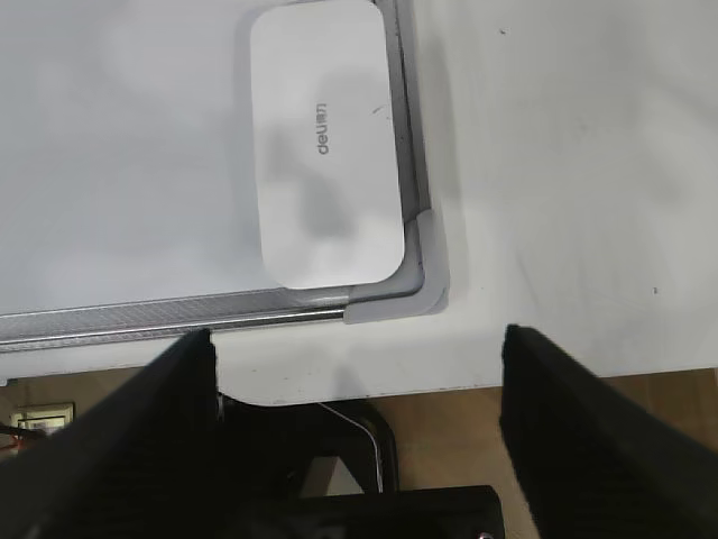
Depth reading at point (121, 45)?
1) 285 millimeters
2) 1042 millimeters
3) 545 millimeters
1

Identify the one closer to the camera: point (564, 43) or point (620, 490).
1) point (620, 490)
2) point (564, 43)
1

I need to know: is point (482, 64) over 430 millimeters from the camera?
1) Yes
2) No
2

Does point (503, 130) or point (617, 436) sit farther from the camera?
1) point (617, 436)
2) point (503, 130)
2

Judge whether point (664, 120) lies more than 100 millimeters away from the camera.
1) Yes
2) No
1

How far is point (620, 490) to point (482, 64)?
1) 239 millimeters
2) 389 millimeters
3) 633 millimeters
1

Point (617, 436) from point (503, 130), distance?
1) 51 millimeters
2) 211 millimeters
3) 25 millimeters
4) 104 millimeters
2

